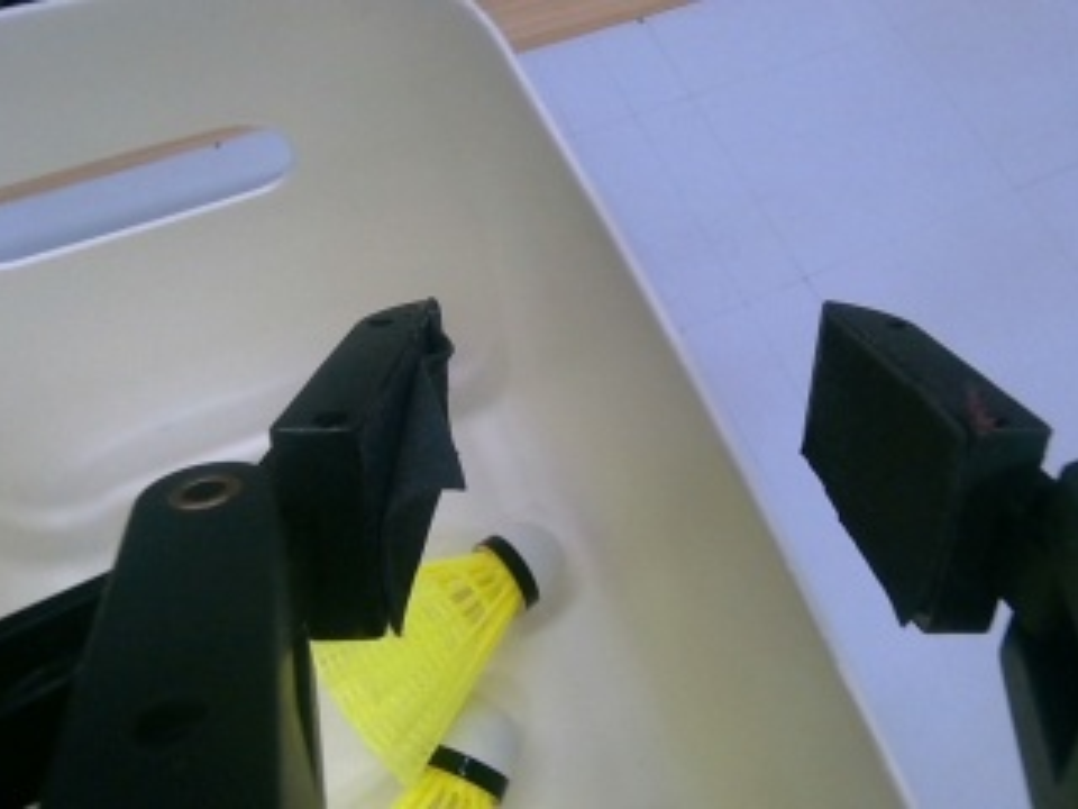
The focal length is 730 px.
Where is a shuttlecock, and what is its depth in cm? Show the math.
Location: (395, 679)
Edges: (355, 727), (486, 539)
Apparent size = √((486 − 355)² + (727 − 539)²) = 229 px
Physical size ≈ 6.4 cm
Depth = focal length × physical size ÷ apparent size = 730 × 6.4 ÷ 229 = 20.4 cm
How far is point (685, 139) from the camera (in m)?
0.327
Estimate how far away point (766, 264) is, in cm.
31.0
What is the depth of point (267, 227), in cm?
20.5
